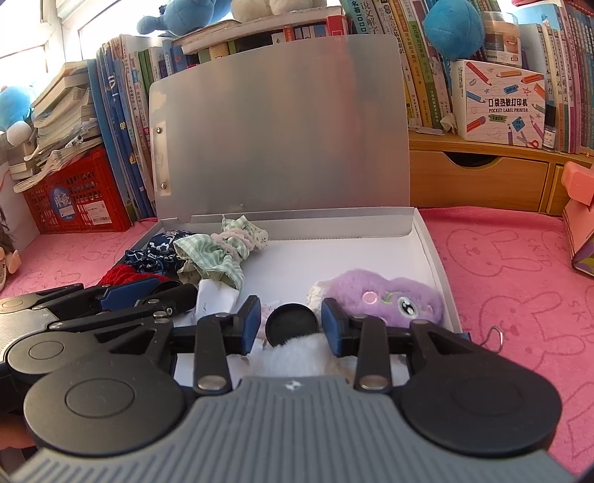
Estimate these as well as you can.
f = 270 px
Range to the spot at column 216, row 44?
Answer:
27.3 centimeters
Is the spot at column 123, row 250 at less than 20 centimeters from the camera? True or false?
Answer:
false
How much distance separates the camera from the spot at column 178, row 81?
Answer:
28.8 centimeters
Of the spot at column 365, row 250 and the spot at column 186, row 179, which sits deeper in the scene?
Answer:
the spot at column 186, row 179
how far is the spot at column 104, row 212 from the spot at column 123, row 250 in real life
Answer:
10.8 centimeters
I want to know how far the spot at column 104, row 212 is from the camera.
Answer:
38.3 centimeters
If I'm looking through this camera, how far away is the spot at column 221, row 44?
Answer:
27.5 centimeters
